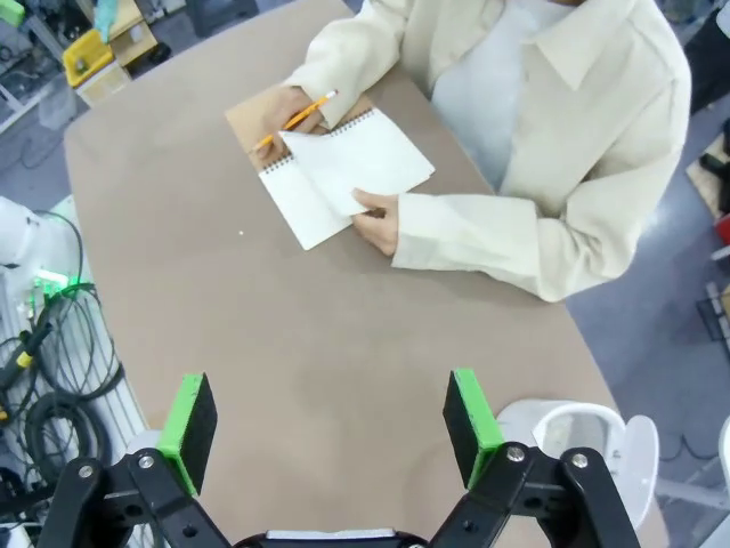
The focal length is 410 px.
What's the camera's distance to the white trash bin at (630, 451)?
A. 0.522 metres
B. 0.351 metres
B

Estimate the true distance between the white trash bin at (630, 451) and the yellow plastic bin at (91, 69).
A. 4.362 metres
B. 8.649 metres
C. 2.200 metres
C

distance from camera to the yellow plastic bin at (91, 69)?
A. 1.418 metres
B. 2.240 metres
A

